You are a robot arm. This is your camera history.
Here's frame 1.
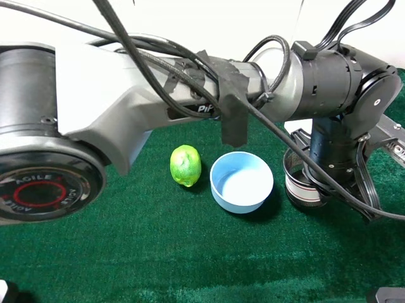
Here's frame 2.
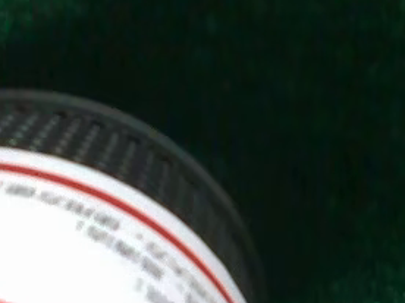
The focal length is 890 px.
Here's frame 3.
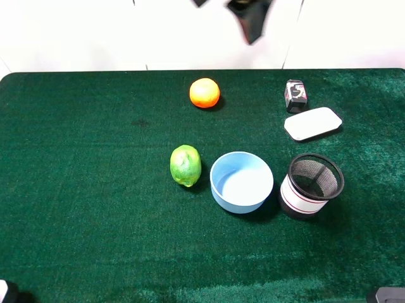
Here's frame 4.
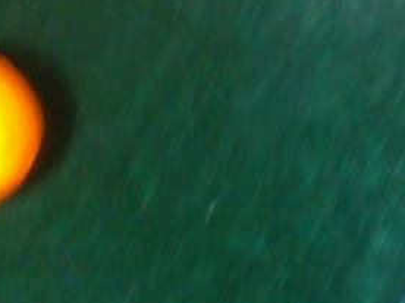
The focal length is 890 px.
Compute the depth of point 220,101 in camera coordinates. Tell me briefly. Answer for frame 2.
Roughly 7.4 inches.

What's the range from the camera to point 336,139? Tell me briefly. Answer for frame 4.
The camera is 16.6 inches from point 336,139.

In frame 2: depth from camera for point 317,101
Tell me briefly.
Maybe 7.5 inches.

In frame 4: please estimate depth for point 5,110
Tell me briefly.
I'd say 16.0 inches.

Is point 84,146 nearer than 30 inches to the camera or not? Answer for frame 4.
Yes.

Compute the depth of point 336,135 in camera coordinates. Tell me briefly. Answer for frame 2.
7.5 inches or so.

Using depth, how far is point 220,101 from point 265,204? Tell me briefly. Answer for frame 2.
The distance is about 0.9 inches.

